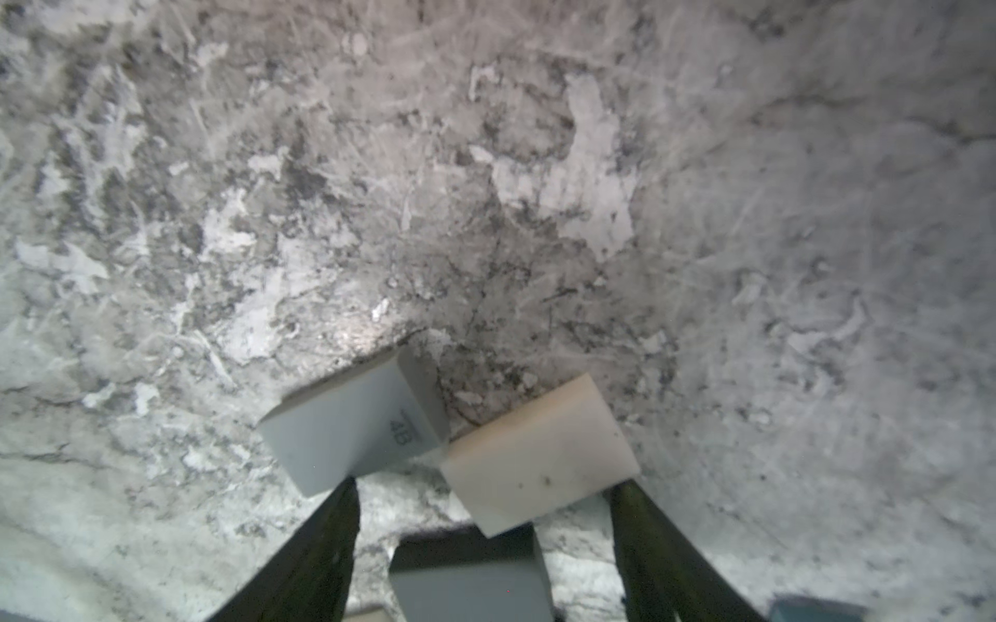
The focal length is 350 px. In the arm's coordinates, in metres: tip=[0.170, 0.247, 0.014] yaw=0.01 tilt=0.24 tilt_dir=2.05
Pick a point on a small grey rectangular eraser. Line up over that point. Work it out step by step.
Small grey rectangular eraser: at (461, 577)
Going straight down, the gripper lands at: (488, 501)
Gap right in the picture ≈ -0.006 m
Gap up in the picture ≈ -0.022 m
Picture right, in the arm's axes = (cos(yaw), sin(yaw)) = (cos(0.01), sin(0.01)) = (1.000, 0.010)
Picture up, in the arm's axes = (-sin(yaw), cos(yaw)) = (-0.010, 1.000)
Move = gap right × picture right + gap up × picture up = -0.006 × (1.000, 0.010) + (-0.022) × (-0.010, 1.000) = (-0.006, -0.022) m
New position = tip + move = (0.170, 0.247) + (-0.006, -0.022) = (0.164, 0.225) m
Distance to move = √((-0.006)² + (-0.022)²) = 0.023 m
Lined up to begin with (within 0.02 m)? 0.023 ≥ 0.02, so no
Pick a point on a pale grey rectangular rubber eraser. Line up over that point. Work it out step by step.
Pale grey rectangular rubber eraser: at (361, 422)
Going straight down, the gripper lands at: (488, 501)
Gap right in the picture ≈ -0.032 m
Gap up in the picture ≈ 0.023 m
Picture right, in the arm's axes = (cos(yaw), sin(yaw)) = (cos(0.01), sin(0.01)) = (1.000, 0.010)
Picture up, in the arm's axes = (-sin(yaw), cos(yaw)) = (-0.010, 1.000)
Move = gap right × picture right + gap up × picture up = -0.032 × (1.000, 0.010) + 0.023 × (-0.010, 1.000) = (-0.032, 0.023) m
New position = tip + move = (0.170, 0.247) + (-0.032, 0.023) = (0.138, 0.270) m
Distance to move = √((-0.032)² + 0.023²) = 0.039 m
Lined up to begin with (within 0.02 m)? 0.039 ≥ 0.02, so no
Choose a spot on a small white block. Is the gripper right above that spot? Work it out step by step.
Small white block: at (551, 452)
Going straight down, the gripper lands at: (488, 501)
Gap right in the picture ≈ 0.016 m
Gap up in the picture ≈ 0.019 m
Picture right, in the arm's axes = (cos(yaw), sin(yaw)) = (cos(0.01), sin(0.01)) = (1.000, 0.010)
Picture up, in the arm's axes = (-sin(yaw), cos(yaw)) = (-0.010, 1.000)
Move = gap right × picture right + gap up × picture up = 0.016 × (1.000, 0.010) + 0.019 × (-0.010, 1.000) = (0.016, 0.019) m
New position = tip + move = (0.170, 0.247) + (0.016, 0.019) = (0.186, 0.266) m
Distance to move = √(0.016² + 0.019²) = 0.025 m
Lined up (within 0.02 m)? 0.025 ≥ 0.02, so no
